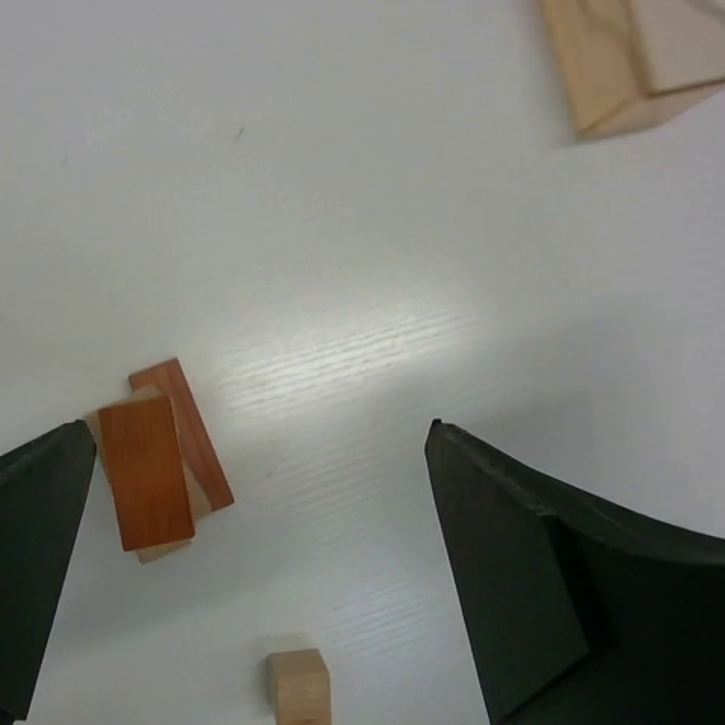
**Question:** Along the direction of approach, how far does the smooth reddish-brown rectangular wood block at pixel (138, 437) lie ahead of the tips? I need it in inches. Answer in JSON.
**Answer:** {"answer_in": 2.1}

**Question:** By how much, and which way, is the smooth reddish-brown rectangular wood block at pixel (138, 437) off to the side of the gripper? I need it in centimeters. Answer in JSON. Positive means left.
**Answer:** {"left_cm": 5.3}

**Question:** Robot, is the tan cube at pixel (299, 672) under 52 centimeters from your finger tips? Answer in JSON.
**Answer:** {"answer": true}

